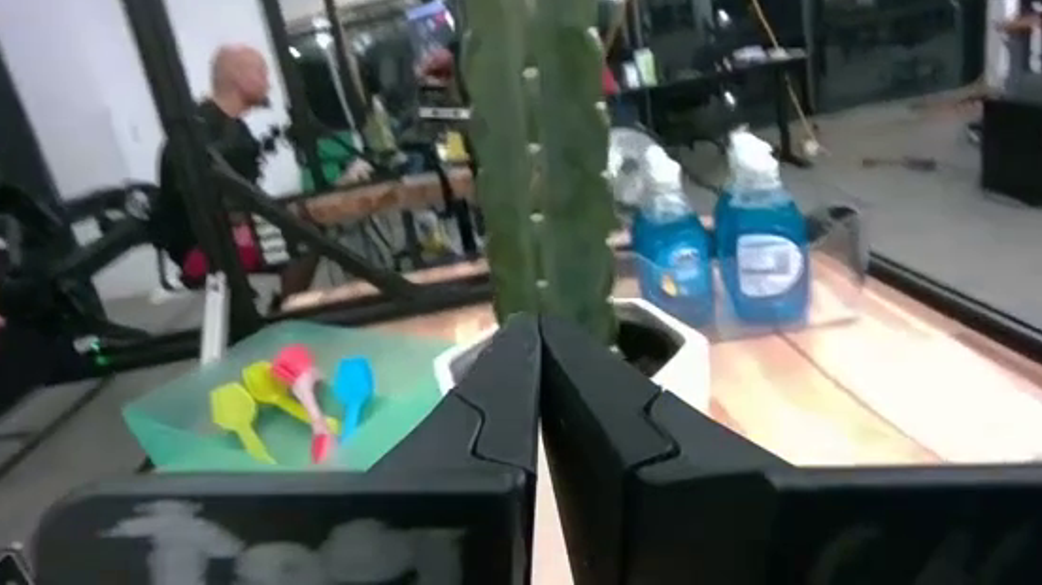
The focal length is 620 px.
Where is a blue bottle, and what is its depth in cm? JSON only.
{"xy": [671, 238], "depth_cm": 58.5}
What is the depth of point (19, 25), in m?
3.276
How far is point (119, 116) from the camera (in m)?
3.525
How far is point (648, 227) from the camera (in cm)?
59.2
